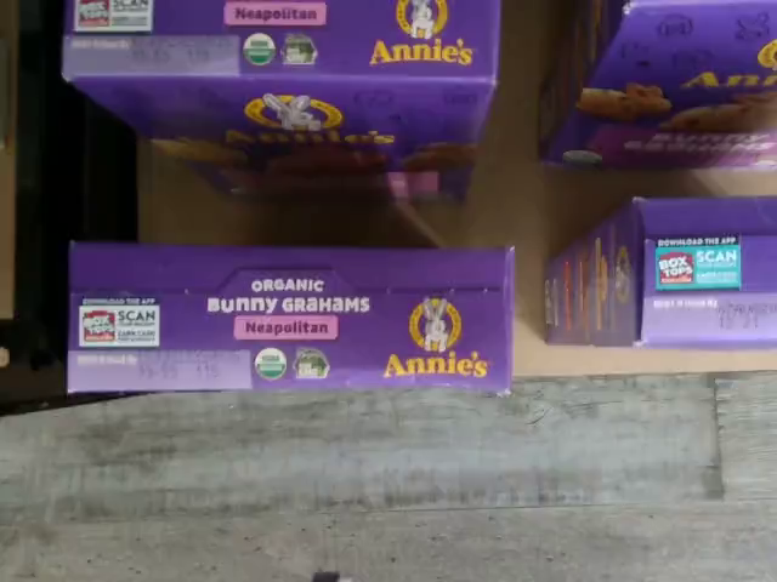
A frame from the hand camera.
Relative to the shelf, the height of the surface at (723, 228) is 20.3 centimetres.
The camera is 42.1 centimetres above the shelf.
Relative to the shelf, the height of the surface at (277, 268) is 20.1 centimetres.
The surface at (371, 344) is 20.1 centimetres above the shelf.
